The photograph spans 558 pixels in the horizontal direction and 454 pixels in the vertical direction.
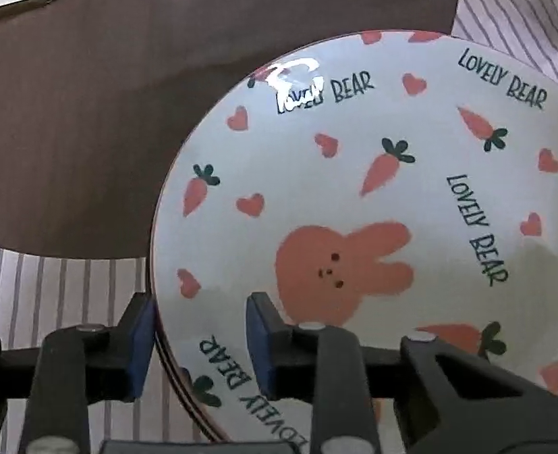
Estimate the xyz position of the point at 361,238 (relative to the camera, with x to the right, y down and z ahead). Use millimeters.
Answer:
(33, 5, 196)

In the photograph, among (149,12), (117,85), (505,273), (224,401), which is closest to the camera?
(224,401)

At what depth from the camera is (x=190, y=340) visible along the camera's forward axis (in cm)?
15.8

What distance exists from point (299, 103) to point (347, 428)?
0.550 feet

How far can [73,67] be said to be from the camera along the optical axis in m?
0.287

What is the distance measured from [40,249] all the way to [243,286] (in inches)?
4.43

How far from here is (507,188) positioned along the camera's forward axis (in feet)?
0.664

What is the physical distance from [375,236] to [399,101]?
0.068 m

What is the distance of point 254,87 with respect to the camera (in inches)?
8.10

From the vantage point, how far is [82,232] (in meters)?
0.231

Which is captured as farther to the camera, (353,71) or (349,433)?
(353,71)

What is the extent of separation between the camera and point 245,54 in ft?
0.928

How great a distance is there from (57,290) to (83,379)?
0.509ft

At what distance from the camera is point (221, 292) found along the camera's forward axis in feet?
0.583

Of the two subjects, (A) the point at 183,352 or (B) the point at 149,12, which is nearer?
(A) the point at 183,352

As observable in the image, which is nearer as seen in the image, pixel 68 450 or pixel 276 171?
pixel 68 450

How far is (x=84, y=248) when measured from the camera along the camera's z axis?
0.745ft

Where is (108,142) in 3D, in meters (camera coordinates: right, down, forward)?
(-0.091, -0.045, 0.257)

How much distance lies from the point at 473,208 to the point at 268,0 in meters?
0.197

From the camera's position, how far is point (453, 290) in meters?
0.184

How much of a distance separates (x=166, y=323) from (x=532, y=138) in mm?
174

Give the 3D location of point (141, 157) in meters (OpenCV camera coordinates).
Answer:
(-0.071, -0.036, 0.251)

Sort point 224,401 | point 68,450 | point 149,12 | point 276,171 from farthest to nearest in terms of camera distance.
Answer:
1. point 149,12
2. point 276,171
3. point 224,401
4. point 68,450
